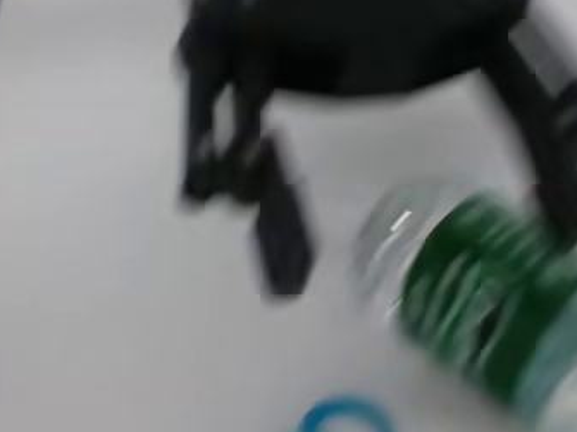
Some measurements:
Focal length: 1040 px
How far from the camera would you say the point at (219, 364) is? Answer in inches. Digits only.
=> 15.7
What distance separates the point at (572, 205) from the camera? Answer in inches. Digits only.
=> 11.7
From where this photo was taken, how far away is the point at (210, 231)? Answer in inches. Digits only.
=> 17.5
